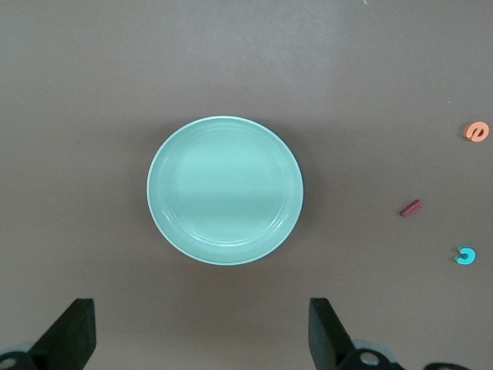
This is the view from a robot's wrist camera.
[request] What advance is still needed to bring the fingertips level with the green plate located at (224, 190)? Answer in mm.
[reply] About 316 mm along the axis.
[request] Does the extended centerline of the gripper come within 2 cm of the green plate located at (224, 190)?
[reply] yes
